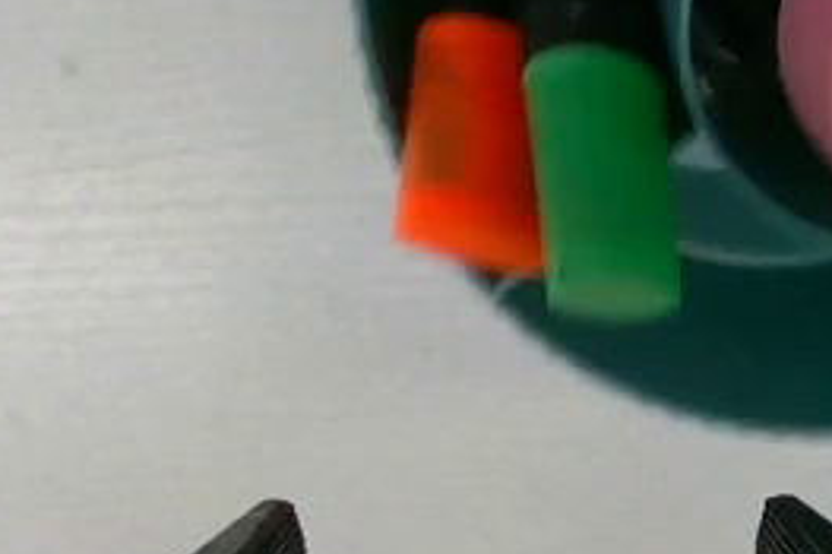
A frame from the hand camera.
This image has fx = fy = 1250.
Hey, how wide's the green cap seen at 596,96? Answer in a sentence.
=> The width of the green cap seen at 596,96 is 1.7 centimeters.
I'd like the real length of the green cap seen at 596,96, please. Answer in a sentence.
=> Measured end to end, the green cap seen at 596,96 is approximately 3.7 centimeters.
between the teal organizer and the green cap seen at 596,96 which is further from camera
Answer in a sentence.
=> Measured from the camera, the farther of the teal organizer and the green cap seen at 596,96 is the teal organizer.
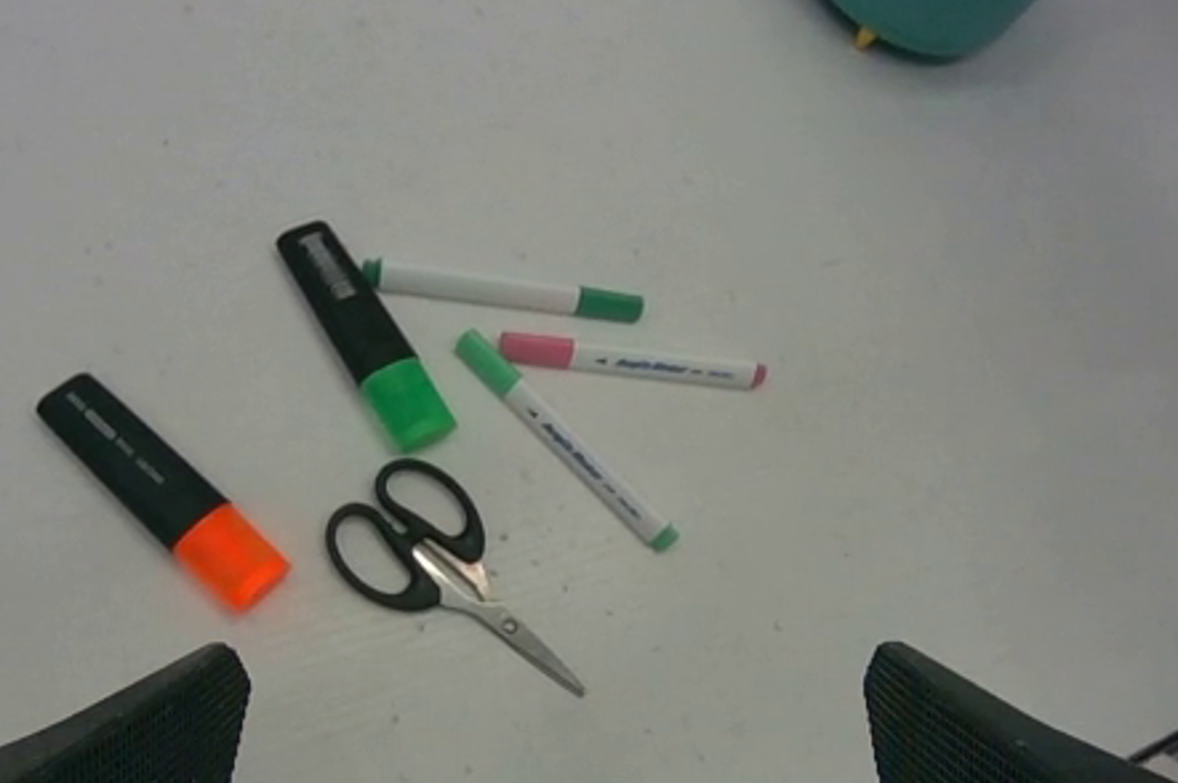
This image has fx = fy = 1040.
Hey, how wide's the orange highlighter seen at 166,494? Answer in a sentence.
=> The width of the orange highlighter seen at 166,494 is 2.5 centimeters.
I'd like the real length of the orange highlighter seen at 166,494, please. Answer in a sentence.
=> Measured end to end, the orange highlighter seen at 166,494 is approximately 10.5 centimeters.
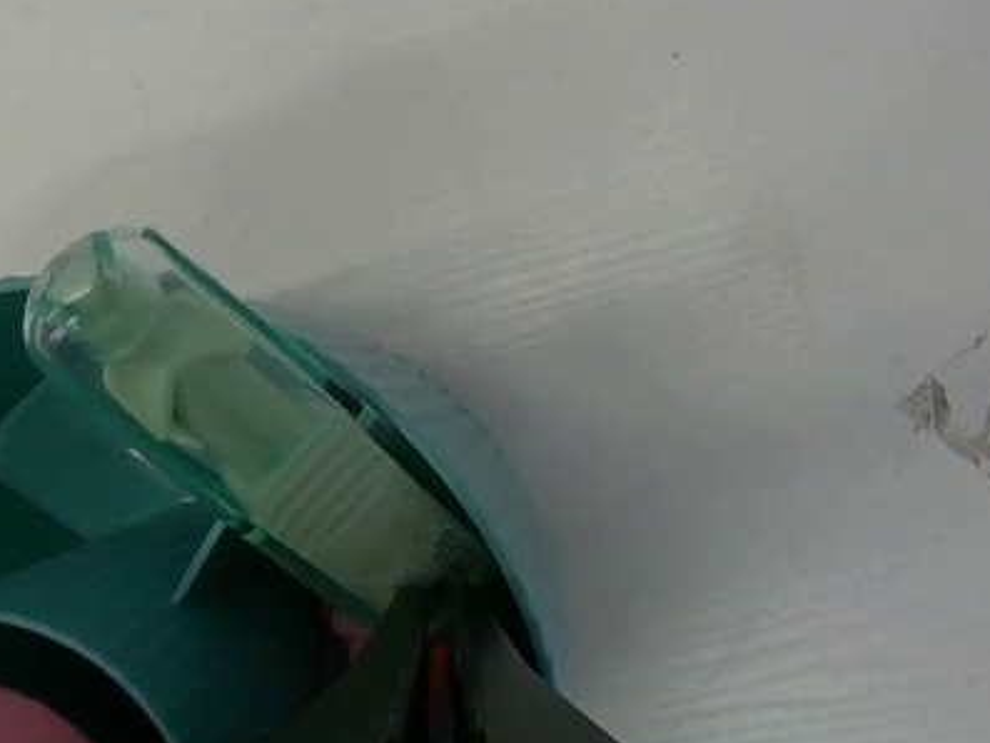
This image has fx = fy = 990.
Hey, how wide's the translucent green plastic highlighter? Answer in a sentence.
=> The width of the translucent green plastic highlighter is 2.4 centimeters.
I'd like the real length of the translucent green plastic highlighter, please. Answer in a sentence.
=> Measured end to end, the translucent green plastic highlighter is approximately 6.7 centimeters.
